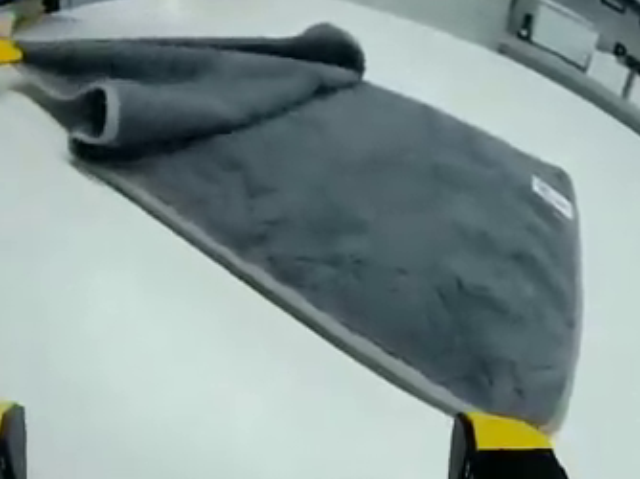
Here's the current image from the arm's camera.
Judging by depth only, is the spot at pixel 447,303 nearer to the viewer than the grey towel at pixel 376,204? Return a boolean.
true
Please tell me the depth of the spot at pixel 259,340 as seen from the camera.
Roughly 18.8 centimeters.
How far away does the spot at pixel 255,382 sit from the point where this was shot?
It's 17.1 centimeters away.
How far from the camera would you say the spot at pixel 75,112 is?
Its depth is about 29.7 centimeters.
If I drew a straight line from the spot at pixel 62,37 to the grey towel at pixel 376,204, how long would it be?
That's roughly 55.3 centimeters.
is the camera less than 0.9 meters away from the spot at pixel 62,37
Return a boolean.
true
